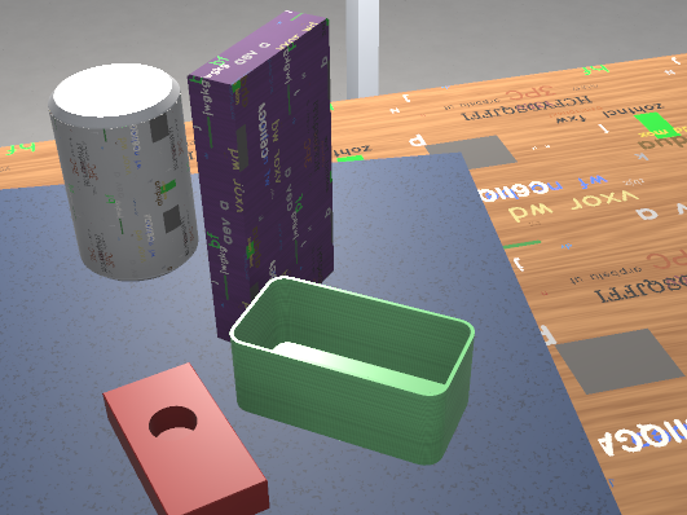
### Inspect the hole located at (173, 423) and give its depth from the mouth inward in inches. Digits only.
0.6

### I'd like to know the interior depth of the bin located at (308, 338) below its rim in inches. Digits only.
1.7

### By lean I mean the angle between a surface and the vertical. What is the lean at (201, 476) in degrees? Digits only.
90

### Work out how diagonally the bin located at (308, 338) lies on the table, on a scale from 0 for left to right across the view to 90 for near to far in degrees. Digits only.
23

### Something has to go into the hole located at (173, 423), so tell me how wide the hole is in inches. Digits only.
0.9

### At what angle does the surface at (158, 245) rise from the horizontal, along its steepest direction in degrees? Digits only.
90

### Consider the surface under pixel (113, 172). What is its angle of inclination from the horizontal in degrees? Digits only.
90

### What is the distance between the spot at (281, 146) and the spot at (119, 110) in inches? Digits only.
3.9

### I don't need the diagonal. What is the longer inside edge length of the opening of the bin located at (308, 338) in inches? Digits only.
4.2

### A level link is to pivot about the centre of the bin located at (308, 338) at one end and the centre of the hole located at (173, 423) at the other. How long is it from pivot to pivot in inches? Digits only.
3.7

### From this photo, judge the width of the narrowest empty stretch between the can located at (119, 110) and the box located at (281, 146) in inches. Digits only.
2.2

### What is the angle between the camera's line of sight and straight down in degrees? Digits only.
54

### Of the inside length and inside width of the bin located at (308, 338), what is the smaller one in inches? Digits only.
2.1

